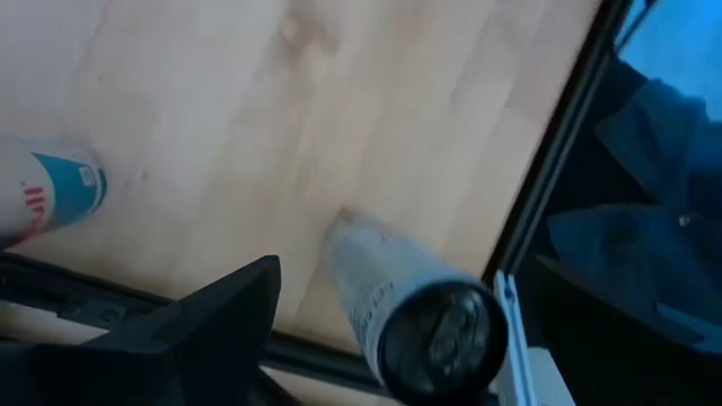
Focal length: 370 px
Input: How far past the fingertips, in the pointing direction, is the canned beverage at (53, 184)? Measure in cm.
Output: 7.3 cm
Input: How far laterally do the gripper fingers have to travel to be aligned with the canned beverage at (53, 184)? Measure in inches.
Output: left 6.4 in
